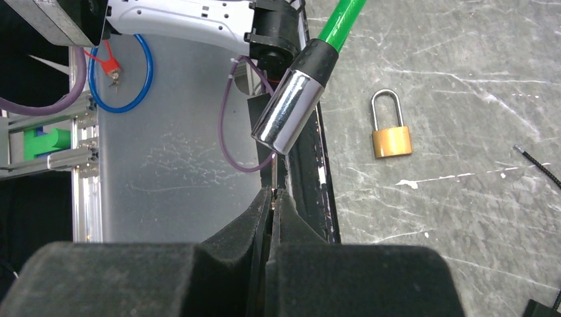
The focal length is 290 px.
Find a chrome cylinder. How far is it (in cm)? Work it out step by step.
Location: (295, 99)
Edges: (267, 146), (308, 75)
Span in the image = √((308 - 267)² + (146 - 75)²) = 82 px
Actual span ≈ 3.9 cm
Depth = focal length · actual span / span in the image = 290 · 3.9 / 82 = 13.8 cm
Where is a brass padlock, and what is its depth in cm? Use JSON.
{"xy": [390, 139], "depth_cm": 45.9}
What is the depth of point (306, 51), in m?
0.140
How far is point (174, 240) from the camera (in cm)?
57.0
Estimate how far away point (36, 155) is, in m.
0.718
